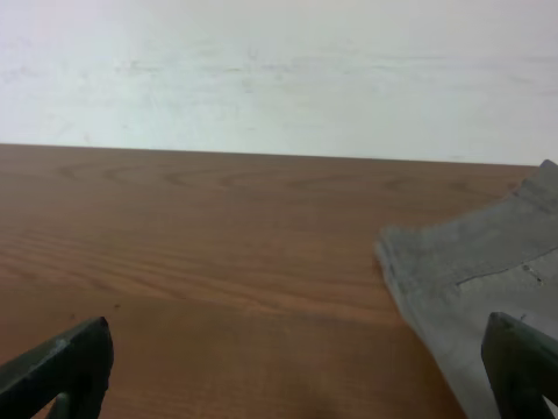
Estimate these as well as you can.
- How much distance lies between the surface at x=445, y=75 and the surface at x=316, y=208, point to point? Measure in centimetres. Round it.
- Approximately 26 centimetres.
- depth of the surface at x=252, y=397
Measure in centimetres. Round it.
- Looks like 27 centimetres.
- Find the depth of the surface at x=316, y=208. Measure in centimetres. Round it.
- The surface at x=316, y=208 sits about 48 centimetres away.
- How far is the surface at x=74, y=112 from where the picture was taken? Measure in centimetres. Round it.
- Maybe 68 centimetres.
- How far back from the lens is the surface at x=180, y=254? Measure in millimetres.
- Estimated at 419 millimetres.
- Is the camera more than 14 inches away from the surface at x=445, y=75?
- Yep
